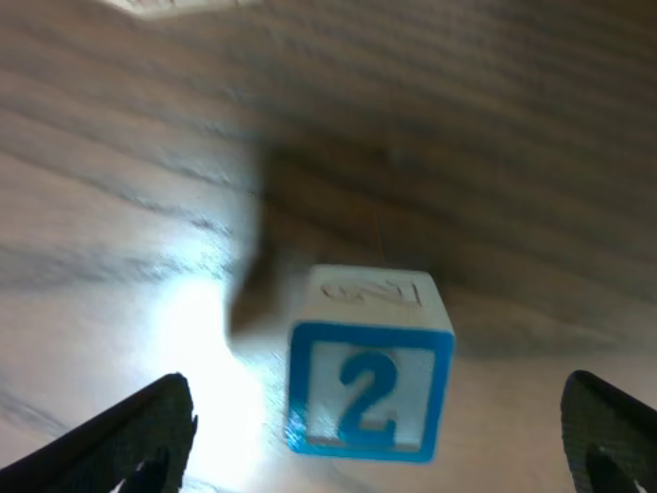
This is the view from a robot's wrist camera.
How wide is the block at [372, 333], so I know how far to open the claw (millimetres)? 29 millimeters
What's the range from the camera to the block at [372, 333] (millimetres)? 81 millimeters
